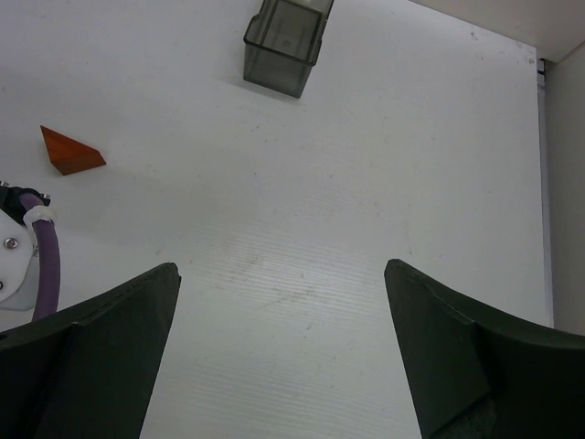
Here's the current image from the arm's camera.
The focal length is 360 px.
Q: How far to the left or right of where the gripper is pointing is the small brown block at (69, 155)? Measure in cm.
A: Left by 20.2 centimeters
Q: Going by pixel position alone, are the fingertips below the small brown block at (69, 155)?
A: Yes
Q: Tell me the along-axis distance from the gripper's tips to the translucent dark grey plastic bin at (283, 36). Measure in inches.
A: 15.0 inches
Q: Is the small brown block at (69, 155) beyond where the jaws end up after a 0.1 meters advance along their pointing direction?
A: Yes
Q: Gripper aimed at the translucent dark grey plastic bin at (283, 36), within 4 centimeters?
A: No
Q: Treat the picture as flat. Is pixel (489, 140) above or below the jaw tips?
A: Above
